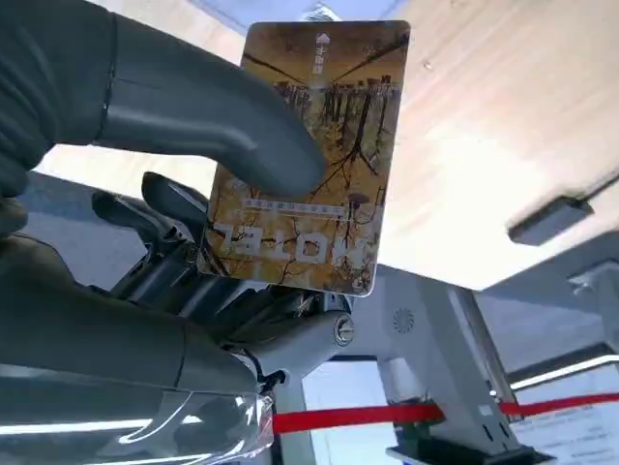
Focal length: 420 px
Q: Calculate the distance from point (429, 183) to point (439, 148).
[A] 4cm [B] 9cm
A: A
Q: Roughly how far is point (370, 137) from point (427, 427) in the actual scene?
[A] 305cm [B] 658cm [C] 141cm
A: C
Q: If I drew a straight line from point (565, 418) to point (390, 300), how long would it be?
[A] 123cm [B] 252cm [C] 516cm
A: C
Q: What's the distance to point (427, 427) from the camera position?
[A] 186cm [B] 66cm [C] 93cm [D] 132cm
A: D
